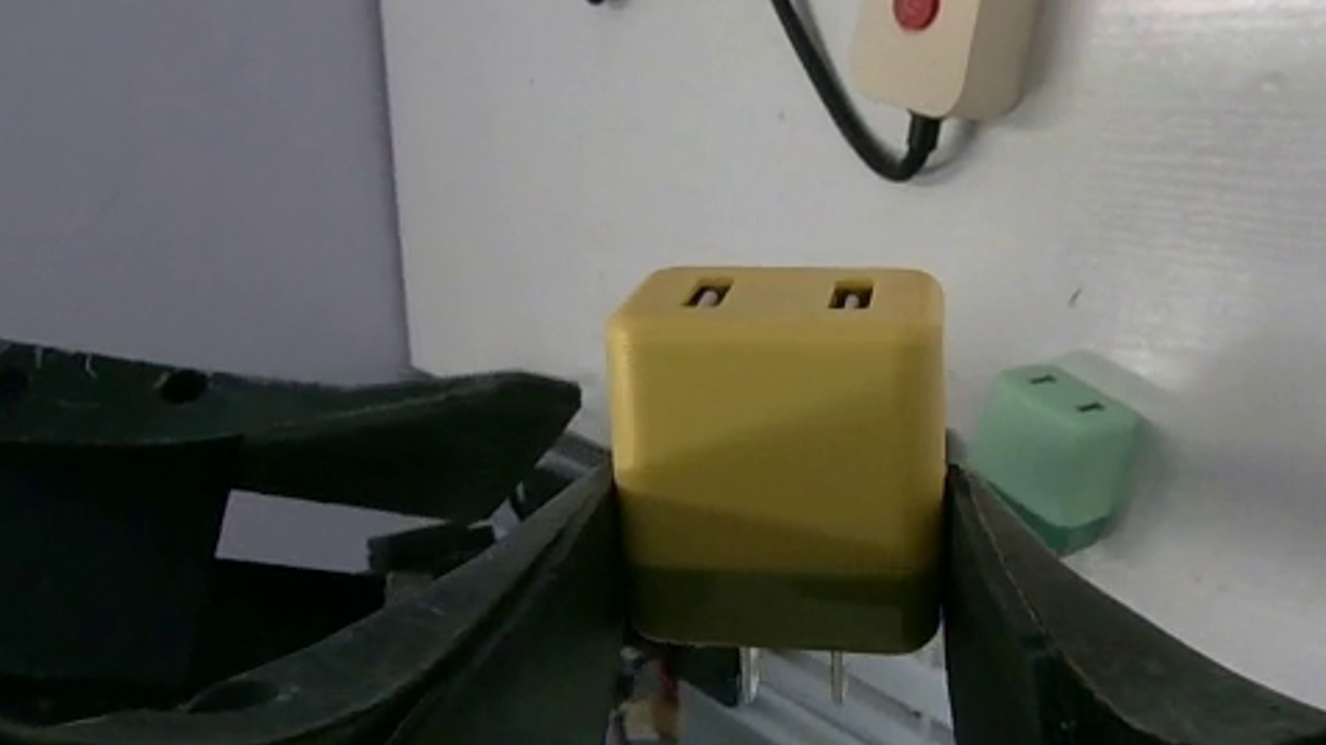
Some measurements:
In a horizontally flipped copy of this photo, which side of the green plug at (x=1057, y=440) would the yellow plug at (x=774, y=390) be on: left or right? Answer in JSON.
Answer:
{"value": "right"}
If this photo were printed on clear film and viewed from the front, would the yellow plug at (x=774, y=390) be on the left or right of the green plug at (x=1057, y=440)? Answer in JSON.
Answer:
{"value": "left"}
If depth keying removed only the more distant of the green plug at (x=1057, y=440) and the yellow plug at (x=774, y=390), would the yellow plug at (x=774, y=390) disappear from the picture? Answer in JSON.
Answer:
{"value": "no"}
